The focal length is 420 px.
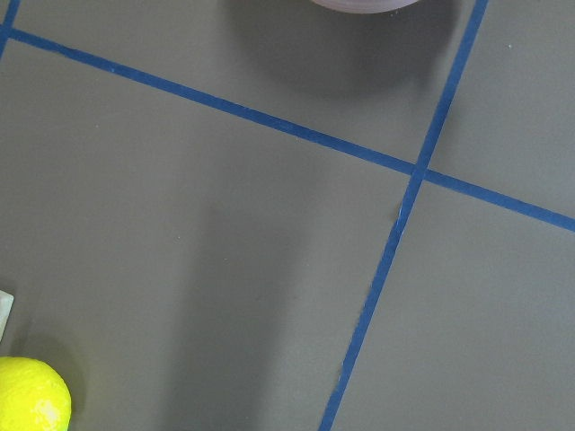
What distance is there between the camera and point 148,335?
376 millimetres

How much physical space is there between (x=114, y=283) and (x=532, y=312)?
1.200 feet

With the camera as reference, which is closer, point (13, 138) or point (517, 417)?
point (517, 417)

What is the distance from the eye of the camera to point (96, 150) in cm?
38.0

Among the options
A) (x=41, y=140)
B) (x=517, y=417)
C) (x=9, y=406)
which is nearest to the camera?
(x=9, y=406)

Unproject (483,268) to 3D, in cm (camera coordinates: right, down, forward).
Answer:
(16.6, 4.7, 35.2)

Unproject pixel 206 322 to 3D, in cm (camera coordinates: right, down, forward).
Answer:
(-7.4, 9.7, 37.2)

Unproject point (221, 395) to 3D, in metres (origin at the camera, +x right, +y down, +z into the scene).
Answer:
(-0.060, 0.162, 0.371)

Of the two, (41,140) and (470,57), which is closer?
(470,57)

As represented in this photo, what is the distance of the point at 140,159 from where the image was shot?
1.235 feet

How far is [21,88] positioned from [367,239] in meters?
0.35

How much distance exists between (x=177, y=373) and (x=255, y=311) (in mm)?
91

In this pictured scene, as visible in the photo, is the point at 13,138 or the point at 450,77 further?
the point at 13,138

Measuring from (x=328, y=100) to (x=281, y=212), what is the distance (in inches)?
4.18

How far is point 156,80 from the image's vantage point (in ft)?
1.23

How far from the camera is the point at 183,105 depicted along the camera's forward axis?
37.3 cm

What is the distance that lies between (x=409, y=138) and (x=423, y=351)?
0.18m

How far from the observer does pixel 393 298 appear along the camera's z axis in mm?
358

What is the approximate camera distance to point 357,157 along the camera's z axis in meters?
0.36

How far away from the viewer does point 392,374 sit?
1.177 ft

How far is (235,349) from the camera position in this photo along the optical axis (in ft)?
1.21

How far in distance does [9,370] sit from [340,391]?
0.914ft

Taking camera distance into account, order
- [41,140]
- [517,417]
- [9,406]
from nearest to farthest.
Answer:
[9,406]
[517,417]
[41,140]
